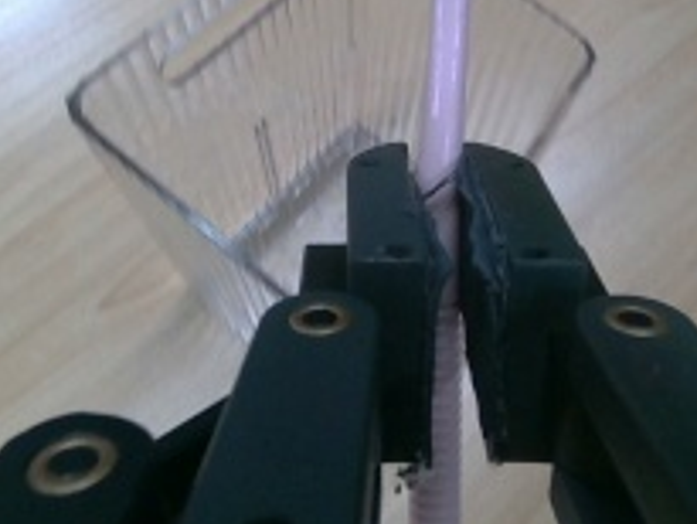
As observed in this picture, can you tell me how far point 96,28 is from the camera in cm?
33.0

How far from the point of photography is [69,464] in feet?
0.215

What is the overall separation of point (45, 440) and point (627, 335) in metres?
0.055

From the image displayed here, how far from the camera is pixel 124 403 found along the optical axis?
262 mm

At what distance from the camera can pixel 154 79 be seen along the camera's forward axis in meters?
0.194

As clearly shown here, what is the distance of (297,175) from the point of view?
0.968ft

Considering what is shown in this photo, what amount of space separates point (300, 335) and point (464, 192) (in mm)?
41

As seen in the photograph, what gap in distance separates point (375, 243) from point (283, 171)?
20.1 centimetres

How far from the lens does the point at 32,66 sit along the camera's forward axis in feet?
1.053

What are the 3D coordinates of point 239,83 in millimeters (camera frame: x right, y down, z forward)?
(-33, -55, 224)

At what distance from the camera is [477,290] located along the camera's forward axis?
9.3 centimetres

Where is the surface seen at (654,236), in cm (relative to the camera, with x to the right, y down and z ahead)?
(12.2, -1.0, 28.8)

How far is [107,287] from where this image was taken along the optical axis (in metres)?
0.280

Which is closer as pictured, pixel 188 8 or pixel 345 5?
pixel 188 8

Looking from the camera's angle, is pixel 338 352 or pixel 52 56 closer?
pixel 338 352

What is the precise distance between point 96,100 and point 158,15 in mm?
171

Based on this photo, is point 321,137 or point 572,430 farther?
point 321,137

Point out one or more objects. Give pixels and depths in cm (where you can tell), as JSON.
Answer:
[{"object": "pink handle", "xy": [447, 79]}, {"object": "container", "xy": [178, 131], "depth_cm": 21.6}]
